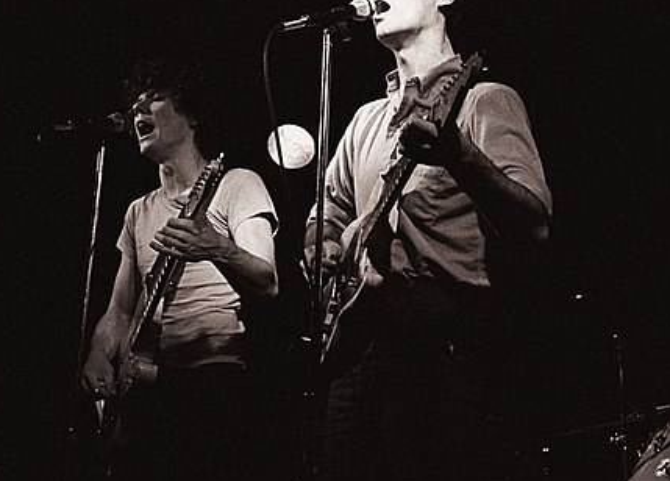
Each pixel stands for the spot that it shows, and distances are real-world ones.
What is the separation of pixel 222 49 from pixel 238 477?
198 centimetres

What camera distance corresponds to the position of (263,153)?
4.48 m

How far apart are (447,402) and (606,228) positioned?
8.59 ft

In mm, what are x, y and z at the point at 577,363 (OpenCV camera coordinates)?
(979, 496, 4715)

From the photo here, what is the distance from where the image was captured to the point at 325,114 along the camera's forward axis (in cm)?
242

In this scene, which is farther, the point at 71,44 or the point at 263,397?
the point at 71,44

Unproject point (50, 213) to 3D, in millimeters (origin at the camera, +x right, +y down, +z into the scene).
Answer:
(-1059, -102, 4281)

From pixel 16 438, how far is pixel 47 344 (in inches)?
17.1

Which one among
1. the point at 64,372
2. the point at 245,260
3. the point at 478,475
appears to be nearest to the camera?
the point at 478,475

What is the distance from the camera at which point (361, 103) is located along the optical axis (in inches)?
170

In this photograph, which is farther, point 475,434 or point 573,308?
point 573,308

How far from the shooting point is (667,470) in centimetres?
452

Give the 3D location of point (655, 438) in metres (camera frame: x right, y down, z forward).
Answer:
(1.31, 0.81, 4.76)

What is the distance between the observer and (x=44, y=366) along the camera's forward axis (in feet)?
13.7

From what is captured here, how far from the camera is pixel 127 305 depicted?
3272 mm

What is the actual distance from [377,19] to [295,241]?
1.78m

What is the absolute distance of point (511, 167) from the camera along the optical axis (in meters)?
2.35

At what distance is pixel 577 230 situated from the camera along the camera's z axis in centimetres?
466

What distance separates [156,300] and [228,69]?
5.33 feet

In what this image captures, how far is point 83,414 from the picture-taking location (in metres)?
3.15

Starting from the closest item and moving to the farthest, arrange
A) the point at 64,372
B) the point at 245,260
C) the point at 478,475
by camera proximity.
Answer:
the point at 478,475 → the point at 245,260 → the point at 64,372

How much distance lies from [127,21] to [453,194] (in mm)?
2343

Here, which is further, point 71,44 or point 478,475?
point 71,44
